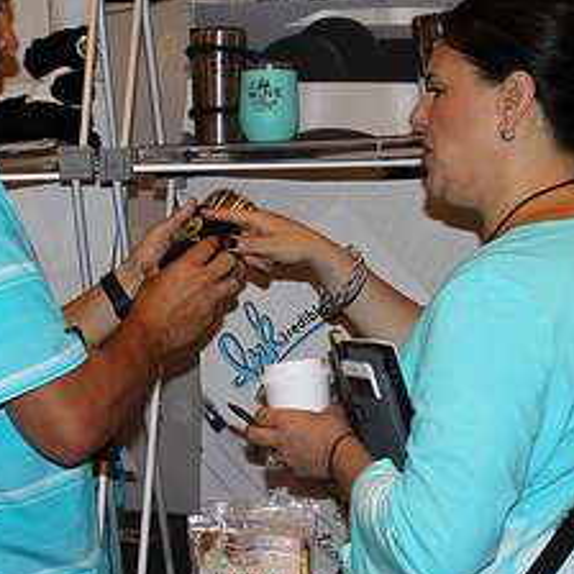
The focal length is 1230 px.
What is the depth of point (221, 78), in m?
2.275
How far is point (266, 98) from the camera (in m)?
2.180
